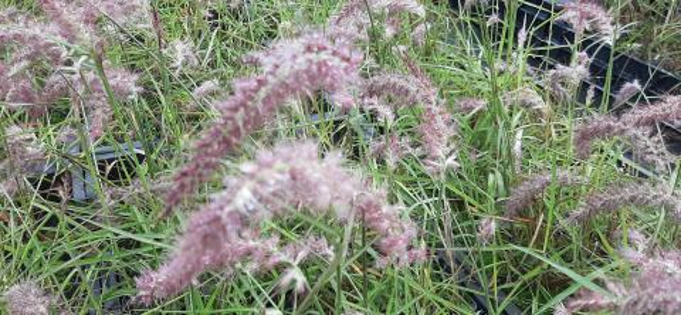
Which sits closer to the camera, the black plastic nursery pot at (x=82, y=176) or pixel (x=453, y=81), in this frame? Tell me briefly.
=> The closer one is the black plastic nursery pot at (x=82, y=176).
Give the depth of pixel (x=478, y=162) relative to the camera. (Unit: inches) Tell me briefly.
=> Roughly 39.3 in.
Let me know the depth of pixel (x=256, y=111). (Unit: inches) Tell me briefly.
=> About 19.7 in from the camera.
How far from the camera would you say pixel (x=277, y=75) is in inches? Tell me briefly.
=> Approximately 19.9 in.
